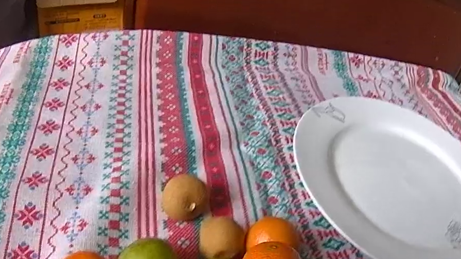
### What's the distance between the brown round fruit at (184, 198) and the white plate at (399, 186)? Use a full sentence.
The 3D distance between the brown round fruit at (184, 198) and the white plate at (399, 186) comes to 176 mm.

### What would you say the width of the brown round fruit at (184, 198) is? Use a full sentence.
For the brown round fruit at (184, 198), the width is 28 mm.

